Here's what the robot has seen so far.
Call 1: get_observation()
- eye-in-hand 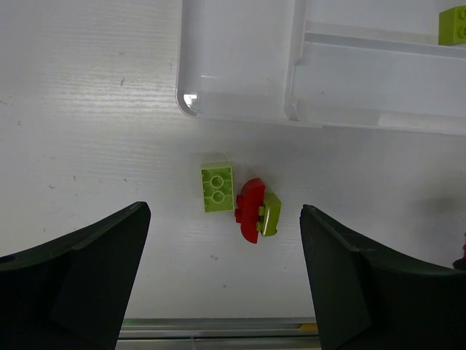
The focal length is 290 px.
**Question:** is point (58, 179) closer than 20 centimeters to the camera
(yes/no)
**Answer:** no

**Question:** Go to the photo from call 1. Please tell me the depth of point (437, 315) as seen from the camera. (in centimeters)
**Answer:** 5.2 centimeters

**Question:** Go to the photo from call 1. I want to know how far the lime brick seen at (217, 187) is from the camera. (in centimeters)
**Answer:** 28.9 centimeters

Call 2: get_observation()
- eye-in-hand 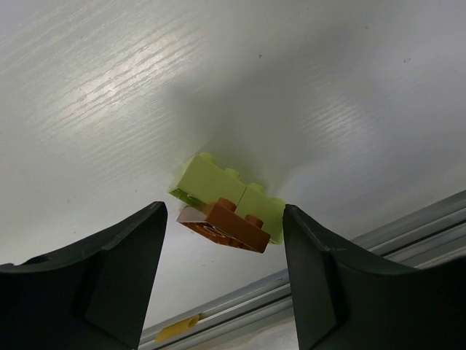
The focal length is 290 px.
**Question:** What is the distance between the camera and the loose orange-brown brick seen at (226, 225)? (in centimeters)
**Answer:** 12.8 centimeters

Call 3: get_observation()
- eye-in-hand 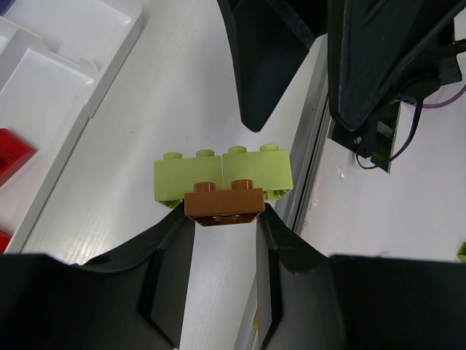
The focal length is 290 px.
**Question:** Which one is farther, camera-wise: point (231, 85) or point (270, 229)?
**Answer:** point (231, 85)

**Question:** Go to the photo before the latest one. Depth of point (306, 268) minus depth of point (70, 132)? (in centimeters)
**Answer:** -6.1 centimeters

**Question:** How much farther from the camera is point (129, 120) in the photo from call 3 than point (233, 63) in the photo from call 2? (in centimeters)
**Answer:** 17.3 centimeters

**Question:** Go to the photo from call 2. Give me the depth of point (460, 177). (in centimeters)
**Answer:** 17.9 centimeters

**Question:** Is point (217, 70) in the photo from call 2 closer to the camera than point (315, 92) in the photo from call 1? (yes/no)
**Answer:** yes

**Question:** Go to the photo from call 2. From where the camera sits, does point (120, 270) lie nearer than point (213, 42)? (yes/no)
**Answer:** yes

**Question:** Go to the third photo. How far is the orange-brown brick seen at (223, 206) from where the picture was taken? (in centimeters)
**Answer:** 11.4 centimeters

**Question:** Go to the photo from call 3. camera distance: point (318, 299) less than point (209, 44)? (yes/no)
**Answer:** yes

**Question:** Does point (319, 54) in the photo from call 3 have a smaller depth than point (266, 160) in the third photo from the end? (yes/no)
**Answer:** no

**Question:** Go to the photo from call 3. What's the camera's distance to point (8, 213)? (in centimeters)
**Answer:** 26.3 centimeters

